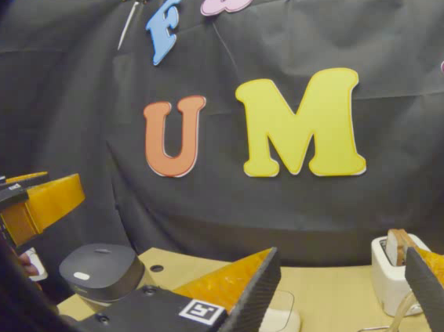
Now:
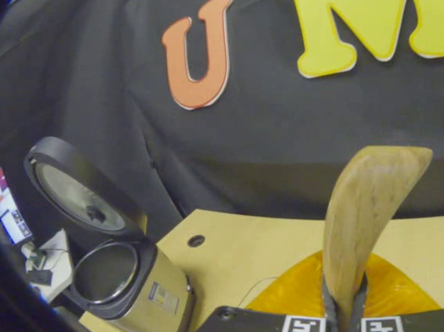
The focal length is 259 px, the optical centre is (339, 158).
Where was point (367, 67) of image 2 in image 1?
[285, 175]
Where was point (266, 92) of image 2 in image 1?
[219, 178]
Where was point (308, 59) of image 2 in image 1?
[251, 165]
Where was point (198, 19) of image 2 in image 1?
[177, 109]
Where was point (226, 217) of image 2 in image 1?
[177, 256]
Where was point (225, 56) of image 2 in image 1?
[195, 147]
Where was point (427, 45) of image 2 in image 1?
[318, 169]
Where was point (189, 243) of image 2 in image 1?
[151, 269]
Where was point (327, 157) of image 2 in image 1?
[254, 226]
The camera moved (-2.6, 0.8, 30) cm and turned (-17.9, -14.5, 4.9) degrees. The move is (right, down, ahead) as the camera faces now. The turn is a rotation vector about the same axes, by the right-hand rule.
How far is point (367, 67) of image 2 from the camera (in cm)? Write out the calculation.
Same point in image 1: (285, 175)
Lens distortion: too large to triangulate
Estimated depth ≈ 42.4 cm
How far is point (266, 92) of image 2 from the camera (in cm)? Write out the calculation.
Same point in image 1: (219, 178)
Lens distortion: too large to triangulate
Estimated depth ≈ 53.2 cm
